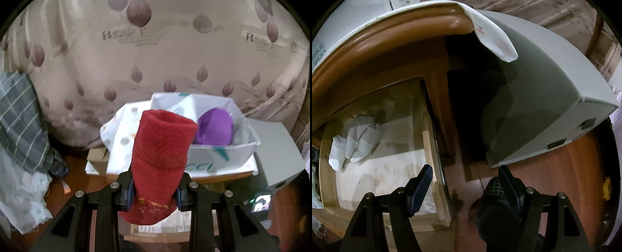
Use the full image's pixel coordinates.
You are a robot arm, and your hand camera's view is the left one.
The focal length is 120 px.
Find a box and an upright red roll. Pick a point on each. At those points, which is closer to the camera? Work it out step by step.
Box: pixel (250, 133), depth ≈ 24.6 cm
Upright red roll: pixel (163, 155), depth ≈ 6.7 cm
Depths: 6.7 < 24.6
Closer to the camera: upright red roll
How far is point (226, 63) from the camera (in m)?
0.383
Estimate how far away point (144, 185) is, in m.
0.077
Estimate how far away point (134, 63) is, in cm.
44.1
